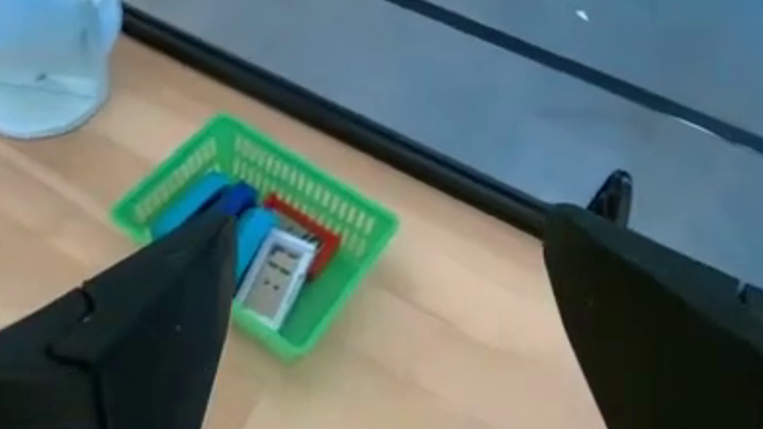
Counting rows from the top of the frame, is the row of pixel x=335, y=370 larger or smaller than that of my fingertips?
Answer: larger
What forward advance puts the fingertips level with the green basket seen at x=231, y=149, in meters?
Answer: 0.33 meters
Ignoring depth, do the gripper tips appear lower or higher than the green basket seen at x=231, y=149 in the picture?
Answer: lower
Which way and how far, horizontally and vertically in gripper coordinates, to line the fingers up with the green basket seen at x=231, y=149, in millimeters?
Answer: left 90 millimeters, then down 124 millimeters
